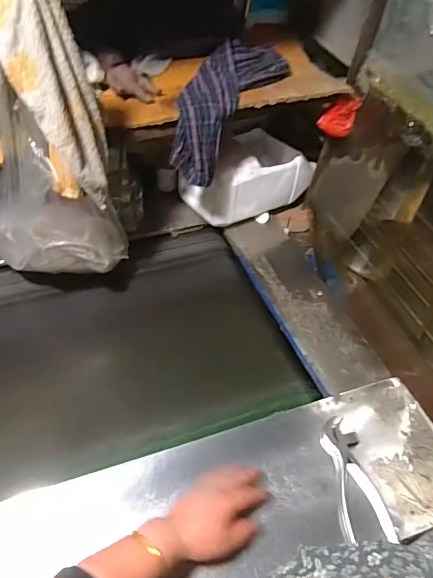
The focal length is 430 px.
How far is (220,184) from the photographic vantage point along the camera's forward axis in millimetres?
887

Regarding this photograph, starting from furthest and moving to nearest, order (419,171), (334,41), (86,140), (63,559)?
(334,41)
(419,171)
(86,140)
(63,559)

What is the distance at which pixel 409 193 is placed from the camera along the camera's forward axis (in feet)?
2.63

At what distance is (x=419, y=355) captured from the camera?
2.792 feet

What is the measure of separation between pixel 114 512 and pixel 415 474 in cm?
44.6

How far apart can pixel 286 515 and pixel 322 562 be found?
7.6 centimetres

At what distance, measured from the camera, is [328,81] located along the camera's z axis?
2.818ft

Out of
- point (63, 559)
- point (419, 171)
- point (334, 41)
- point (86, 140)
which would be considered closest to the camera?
point (63, 559)

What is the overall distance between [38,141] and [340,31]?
60.4 cm

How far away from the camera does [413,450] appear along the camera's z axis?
65.5 centimetres

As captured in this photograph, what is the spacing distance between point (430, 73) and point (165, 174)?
552 millimetres

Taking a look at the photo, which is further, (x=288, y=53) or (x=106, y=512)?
(x=288, y=53)

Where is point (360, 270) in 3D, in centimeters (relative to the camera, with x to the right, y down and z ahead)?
(32.3, -3.7, 99.7)

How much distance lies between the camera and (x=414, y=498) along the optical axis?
23.83 inches

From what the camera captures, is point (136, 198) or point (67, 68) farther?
point (136, 198)

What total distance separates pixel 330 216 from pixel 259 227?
170 mm

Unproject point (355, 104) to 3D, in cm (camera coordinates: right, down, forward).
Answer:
(24.8, -32.7, 83.5)

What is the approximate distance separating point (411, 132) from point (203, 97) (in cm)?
34.8

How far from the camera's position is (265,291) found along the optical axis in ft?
2.82

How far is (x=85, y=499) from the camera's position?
55.2 centimetres

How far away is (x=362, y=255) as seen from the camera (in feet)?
3.25

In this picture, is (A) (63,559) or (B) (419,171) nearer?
(A) (63,559)

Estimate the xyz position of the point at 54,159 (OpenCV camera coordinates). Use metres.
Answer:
(-0.222, -0.174, 0.599)
